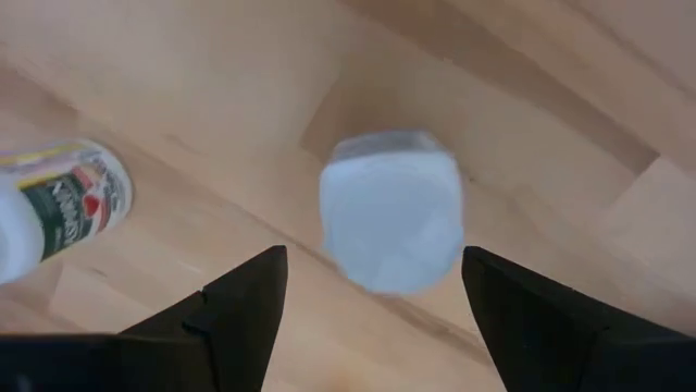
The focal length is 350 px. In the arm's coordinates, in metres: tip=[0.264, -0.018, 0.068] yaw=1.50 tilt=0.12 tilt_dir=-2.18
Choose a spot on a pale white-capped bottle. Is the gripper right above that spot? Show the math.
Pale white-capped bottle: pixel (392, 212)
Where the gripper would land: (379, 259)
Gap right in the picture ≈ 0.003 m
Gap up in the picture ≈ 0.016 m
Picture right, in the arm's axes = (cos(yaw), sin(yaw)) = (cos(1.50), sin(1.50)) = (0.071, 0.997)
Picture up, in the arm's axes = (-sin(yaw), cos(yaw)) = (-0.997, 0.071)
Move = gap right × picture right + gap up × picture up = 0.003 × (0.071, 0.997) + 0.016 × (-0.997, 0.071) = (-0.016, 0.004) m
Target = tip + move = (0.264, -0.018) + (-0.016, 0.004) = (0.248, -0.014) m
Length of the move = √((-0.016)² + 0.004²) = 0.016 m
Lined up (within 0.02 m)? 0.016 < 0.02, so yes
